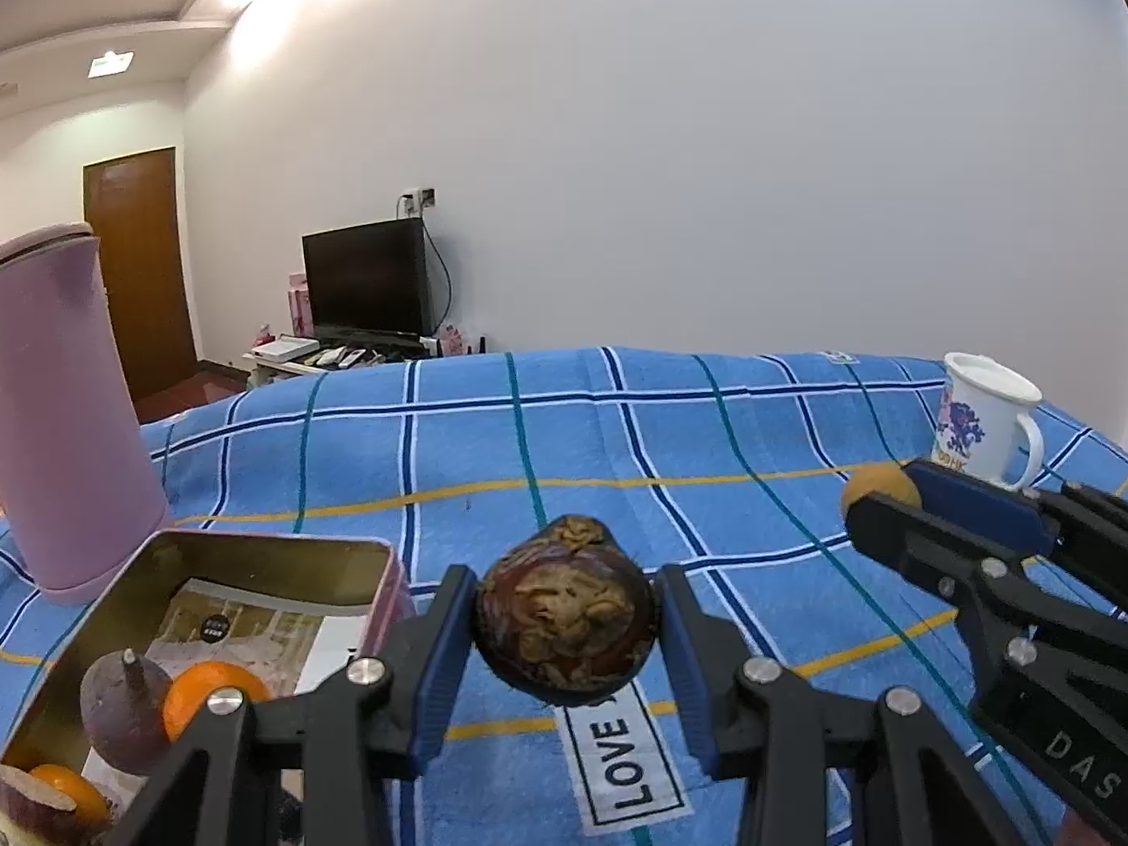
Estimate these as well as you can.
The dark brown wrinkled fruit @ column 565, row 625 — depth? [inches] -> roughly 3.8 in
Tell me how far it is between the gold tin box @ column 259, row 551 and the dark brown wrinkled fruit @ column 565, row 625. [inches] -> roughly 7.0 in
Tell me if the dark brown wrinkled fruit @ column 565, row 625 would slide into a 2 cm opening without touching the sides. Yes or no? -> no
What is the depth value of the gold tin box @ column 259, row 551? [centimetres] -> roughly 19.7 cm
